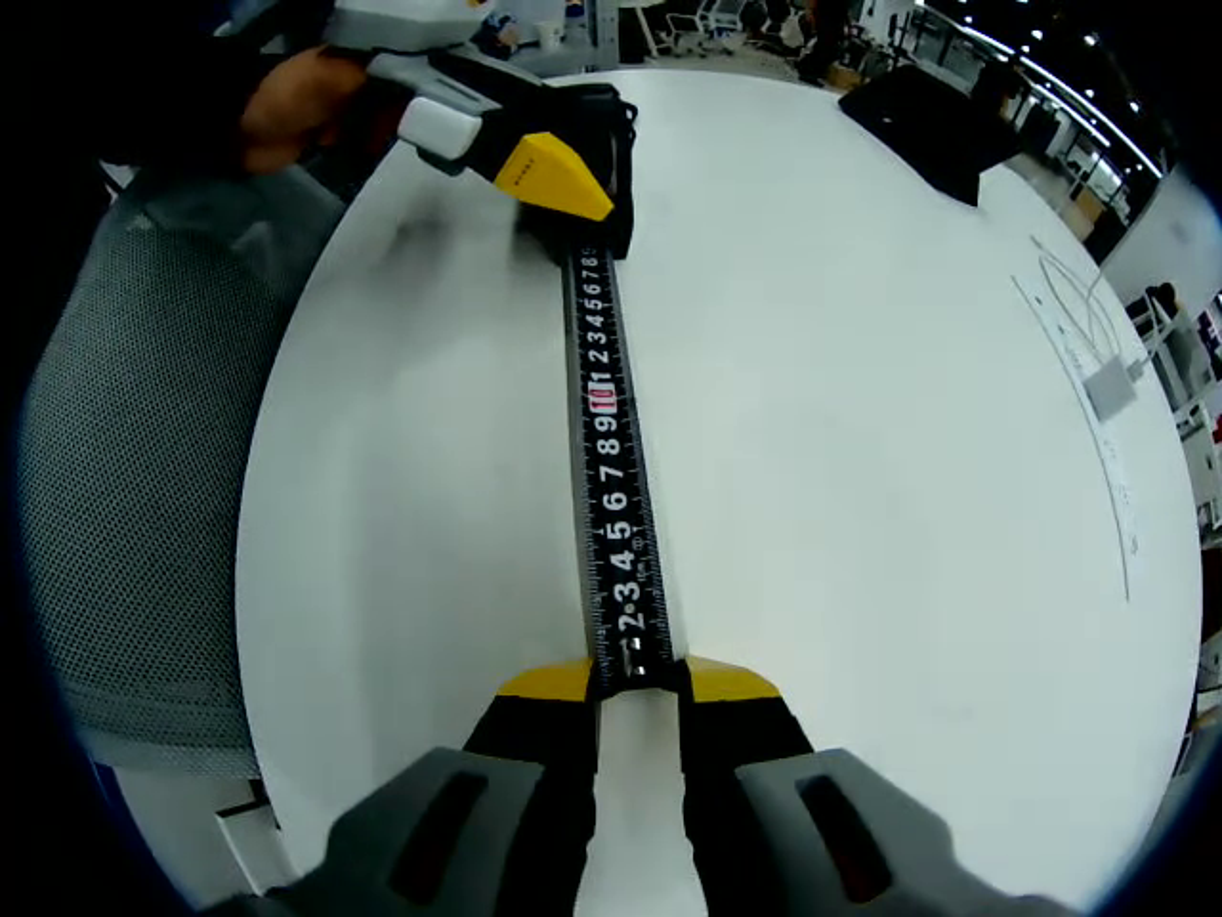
### Set the gripper width for the tape measure @ 617,539: how wide is it? (Unit: cm)
2.3 centimeters

### Estimate how far from the lens the tape measure @ 617,539 is. (Unit: cm)
12.3 centimeters

